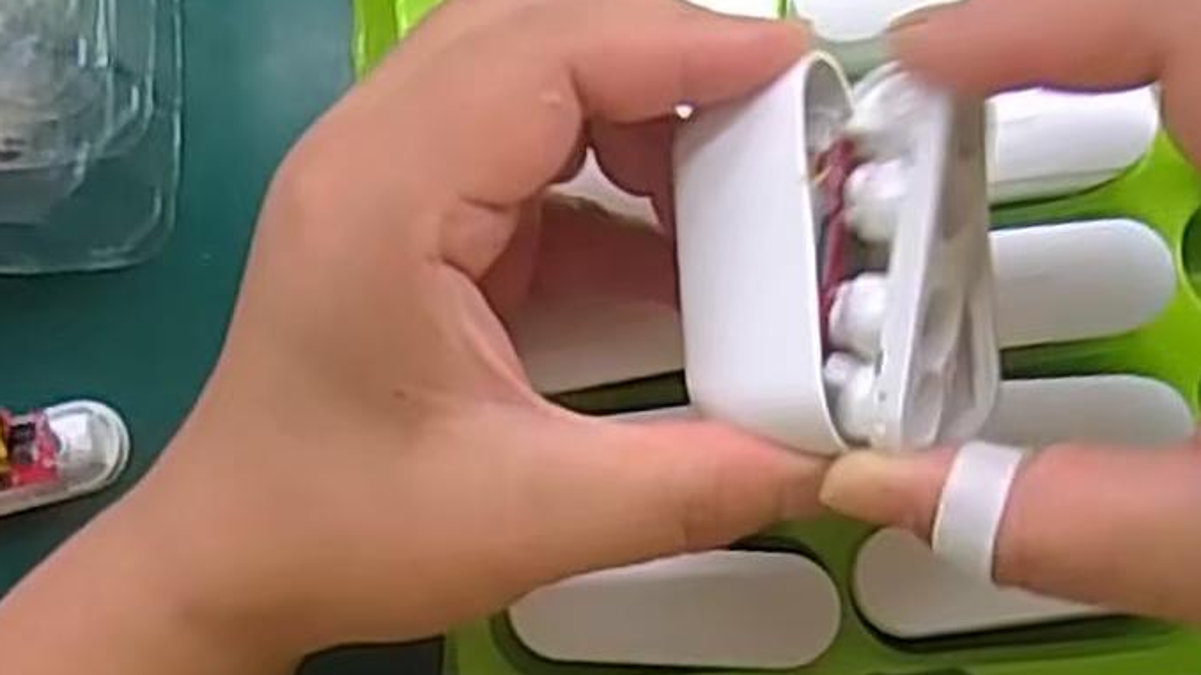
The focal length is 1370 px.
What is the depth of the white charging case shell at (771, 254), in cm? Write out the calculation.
Edges: (810, 52), (810, 454)
Physical span ≈ 6.7 cm
Span in the image = 454 - 52 = 402 px
Distance from the camera = focal length · physical span / span in the image = 1370 · 6.7 / 402 = 22.8 cm
